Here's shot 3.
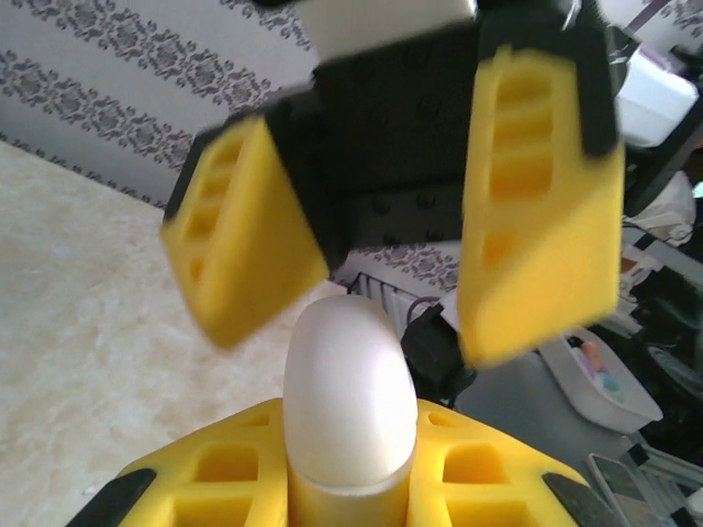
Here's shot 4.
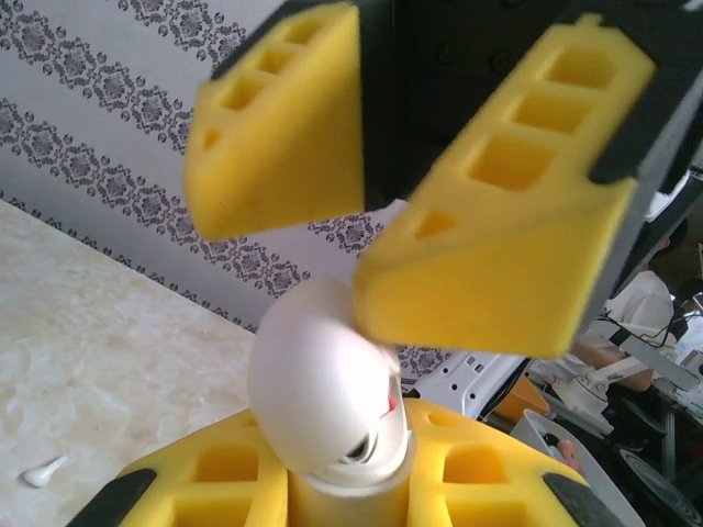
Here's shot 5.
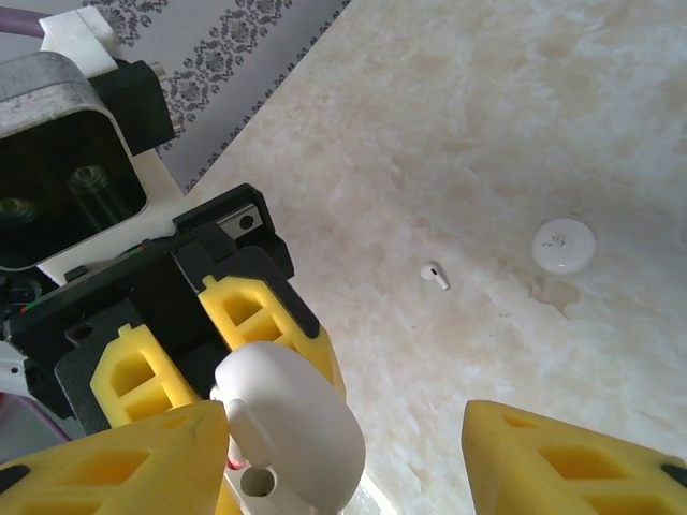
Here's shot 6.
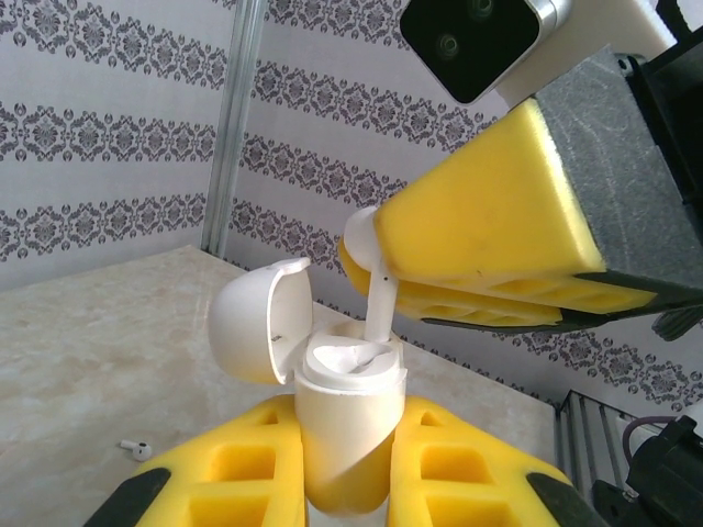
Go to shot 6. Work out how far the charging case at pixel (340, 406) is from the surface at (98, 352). 0.516 meters
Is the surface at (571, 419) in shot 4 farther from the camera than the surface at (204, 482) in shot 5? Yes
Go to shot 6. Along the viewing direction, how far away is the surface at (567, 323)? 0.122 meters
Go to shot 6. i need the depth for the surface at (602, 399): 0.674 meters
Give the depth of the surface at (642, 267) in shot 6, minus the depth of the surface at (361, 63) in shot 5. -0.512 meters
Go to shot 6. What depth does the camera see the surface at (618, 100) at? 0.090 meters
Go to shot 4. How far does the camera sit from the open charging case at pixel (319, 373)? 0.061 meters
